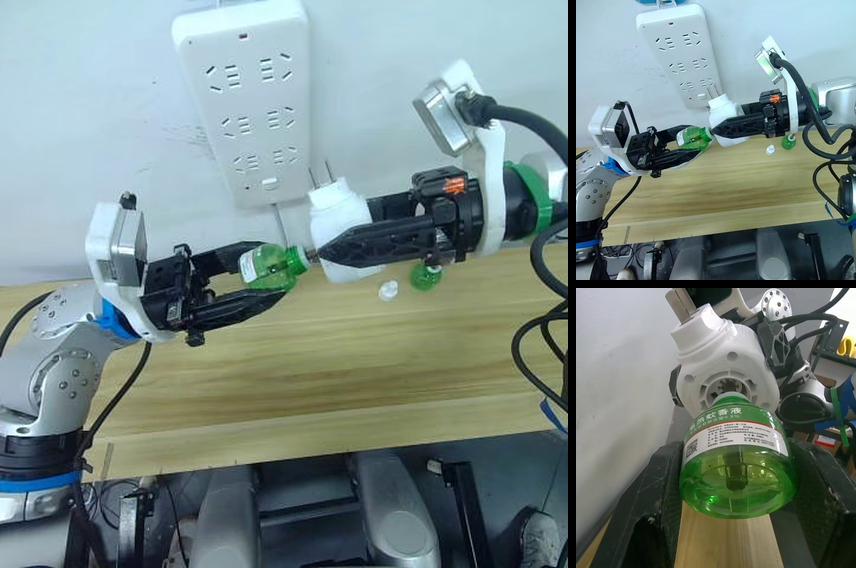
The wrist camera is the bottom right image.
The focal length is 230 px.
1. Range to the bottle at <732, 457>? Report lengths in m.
0.08
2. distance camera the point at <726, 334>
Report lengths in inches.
5
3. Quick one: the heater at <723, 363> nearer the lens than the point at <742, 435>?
no
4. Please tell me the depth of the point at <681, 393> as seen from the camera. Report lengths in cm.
13
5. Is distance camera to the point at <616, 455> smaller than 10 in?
no
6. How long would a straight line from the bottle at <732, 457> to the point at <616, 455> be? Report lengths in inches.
13
